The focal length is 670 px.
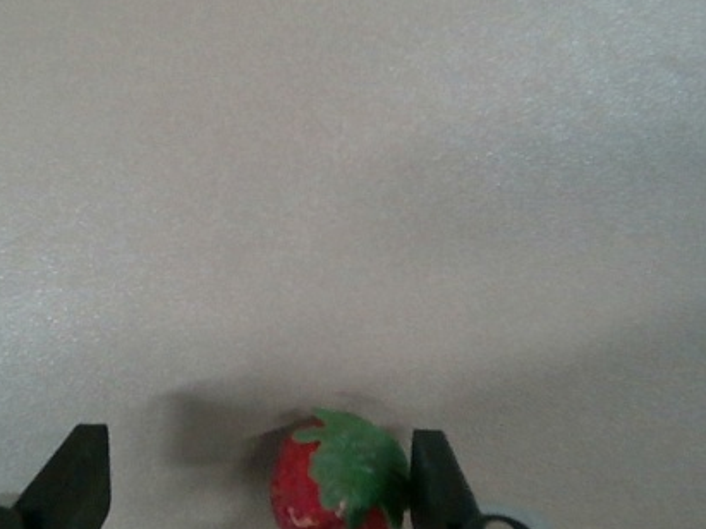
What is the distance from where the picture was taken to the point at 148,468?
171 mm

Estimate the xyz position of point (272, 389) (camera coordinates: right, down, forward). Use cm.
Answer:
(-2.1, 3.2, 17.2)

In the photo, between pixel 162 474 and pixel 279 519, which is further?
pixel 162 474

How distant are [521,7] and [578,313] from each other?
0.260 feet

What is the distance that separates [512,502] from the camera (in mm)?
174

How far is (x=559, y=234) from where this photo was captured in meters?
0.173

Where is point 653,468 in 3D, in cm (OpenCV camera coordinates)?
(7.5, 5.1, 17.5)

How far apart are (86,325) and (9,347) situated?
22mm

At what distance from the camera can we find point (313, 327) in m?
0.172

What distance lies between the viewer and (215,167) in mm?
170

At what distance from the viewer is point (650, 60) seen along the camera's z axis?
17.2 cm

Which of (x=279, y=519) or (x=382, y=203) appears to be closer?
(x=279, y=519)

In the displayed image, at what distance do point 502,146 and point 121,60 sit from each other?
102mm

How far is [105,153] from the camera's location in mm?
169

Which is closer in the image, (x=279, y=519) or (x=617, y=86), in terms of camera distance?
(x=279, y=519)

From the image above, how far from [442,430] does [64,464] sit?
0.090 m

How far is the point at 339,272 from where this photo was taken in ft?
0.562

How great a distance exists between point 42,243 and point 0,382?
0.038m

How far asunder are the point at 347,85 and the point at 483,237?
5.2 cm

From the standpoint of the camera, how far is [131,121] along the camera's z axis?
0.555 feet

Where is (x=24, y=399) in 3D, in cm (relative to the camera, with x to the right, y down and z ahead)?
(-8.6, 3.6, 17.0)
